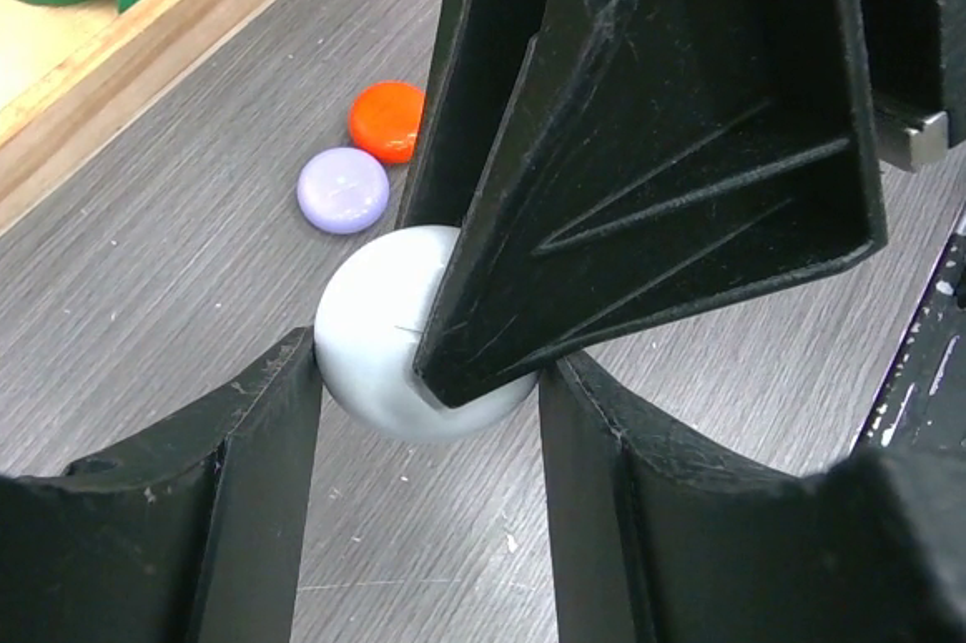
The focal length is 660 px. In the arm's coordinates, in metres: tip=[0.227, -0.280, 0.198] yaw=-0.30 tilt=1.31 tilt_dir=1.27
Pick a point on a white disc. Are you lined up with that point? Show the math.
White disc: pixel (376, 301)
Going straight down, the gripper lands at: (424, 346)
Error right in the picture ~ -0.009 m
Error up in the picture ~ 0.000 m
Picture right, in the arm's axes = (cos(yaw), sin(yaw)) = (cos(-0.30), sin(-0.30)) = (0.955, -0.296)
Picture up, in the arm's axes = (-sin(yaw), cos(yaw)) = (0.296, 0.955)
Move = error right * picture right + error up * picture up = -0.009 * (0.955, -0.296) + 0.000 * (0.296, 0.955) = (-0.009, 0.003) m
Goal = tip + move = (0.227, -0.280) + (-0.009, 0.003) = (0.218, -0.277) m
Distance to move = sqrt((-0.009)**2 + 0.003**2) = 0.009 m
Lined up (within 0.02 m)? 0.009 < 0.02, so yes
